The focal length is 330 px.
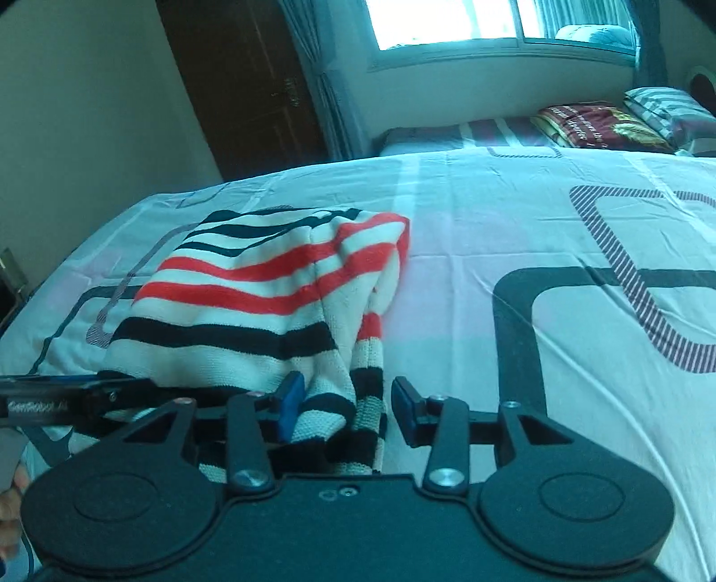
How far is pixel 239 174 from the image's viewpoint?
7.053 ft

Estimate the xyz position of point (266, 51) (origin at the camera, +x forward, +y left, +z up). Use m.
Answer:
(1.515, 0.498, 1.500)

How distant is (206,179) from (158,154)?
1.466 feet

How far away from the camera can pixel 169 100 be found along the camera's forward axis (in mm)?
1669

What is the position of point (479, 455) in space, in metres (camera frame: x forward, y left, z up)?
(0.125, -0.055, -0.064)

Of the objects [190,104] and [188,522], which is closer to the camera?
[188,522]

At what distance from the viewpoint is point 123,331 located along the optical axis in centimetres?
20.8

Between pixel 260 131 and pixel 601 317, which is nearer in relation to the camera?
pixel 601 317

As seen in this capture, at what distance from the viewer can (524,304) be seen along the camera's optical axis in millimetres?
200

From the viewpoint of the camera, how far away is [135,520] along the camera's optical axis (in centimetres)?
3.9

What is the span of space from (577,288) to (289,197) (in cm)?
37.1

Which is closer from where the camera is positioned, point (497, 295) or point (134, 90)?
point (497, 295)

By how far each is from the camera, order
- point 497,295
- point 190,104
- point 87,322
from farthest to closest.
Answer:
point 190,104 → point 87,322 → point 497,295

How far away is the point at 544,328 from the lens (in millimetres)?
181

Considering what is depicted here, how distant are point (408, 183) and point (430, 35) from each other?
179.9 cm

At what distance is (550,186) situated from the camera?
306 millimetres

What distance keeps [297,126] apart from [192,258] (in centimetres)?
189.4

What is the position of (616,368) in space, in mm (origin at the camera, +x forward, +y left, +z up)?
(143, -151, -36)

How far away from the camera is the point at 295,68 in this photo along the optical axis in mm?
1568

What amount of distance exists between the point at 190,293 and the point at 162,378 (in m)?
0.067

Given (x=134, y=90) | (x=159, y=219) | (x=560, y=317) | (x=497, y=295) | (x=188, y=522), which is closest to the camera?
(x=188, y=522)

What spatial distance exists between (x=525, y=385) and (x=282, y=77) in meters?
2.081

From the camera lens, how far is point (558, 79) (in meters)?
1.222
